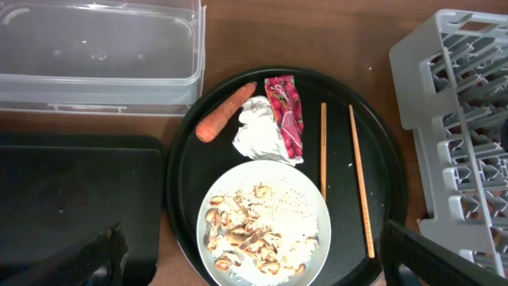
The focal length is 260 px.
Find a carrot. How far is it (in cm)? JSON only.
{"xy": [224, 112], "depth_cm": 38.3}
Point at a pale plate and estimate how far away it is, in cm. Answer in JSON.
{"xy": [266, 222], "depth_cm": 35.8}
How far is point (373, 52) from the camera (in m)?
0.492
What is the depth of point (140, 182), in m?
0.362
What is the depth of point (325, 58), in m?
0.471
